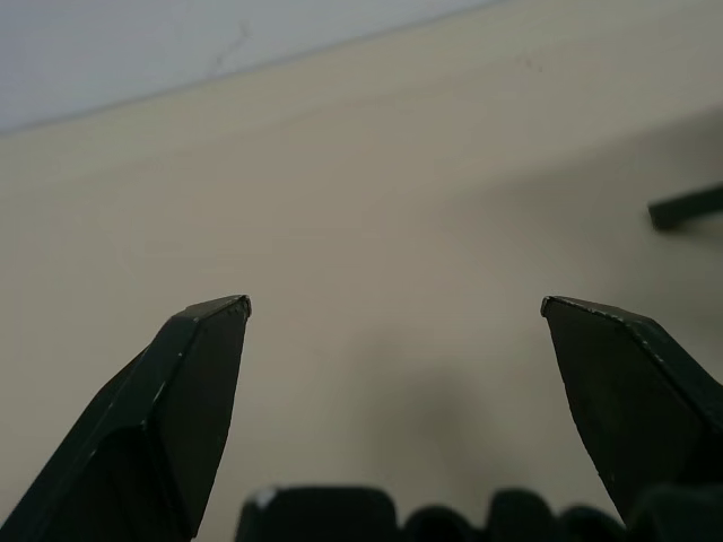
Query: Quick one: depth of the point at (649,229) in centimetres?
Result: 17.8cm
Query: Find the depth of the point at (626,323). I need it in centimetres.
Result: 7.5cm
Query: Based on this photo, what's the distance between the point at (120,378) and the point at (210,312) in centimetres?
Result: 1.9cm
